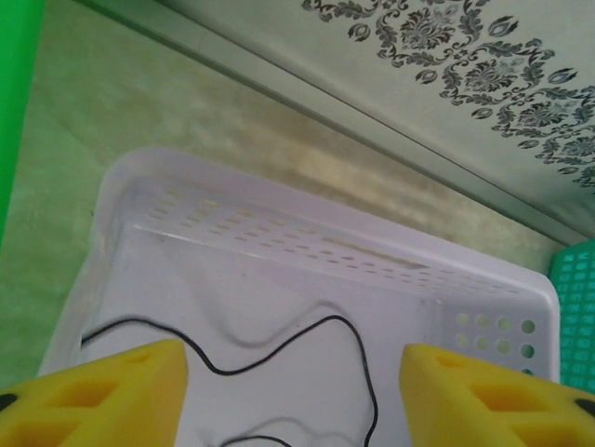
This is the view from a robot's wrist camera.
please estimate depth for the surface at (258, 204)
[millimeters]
approximately 138 millimeters
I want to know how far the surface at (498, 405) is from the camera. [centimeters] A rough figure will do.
approximately 7 centimeters
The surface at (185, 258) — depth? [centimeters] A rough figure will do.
approximately 20 centimeters
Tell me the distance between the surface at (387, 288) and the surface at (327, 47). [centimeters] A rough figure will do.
approximately 17 centimeters
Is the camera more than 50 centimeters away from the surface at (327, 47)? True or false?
false
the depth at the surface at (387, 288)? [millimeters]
approximately 261 millimeters
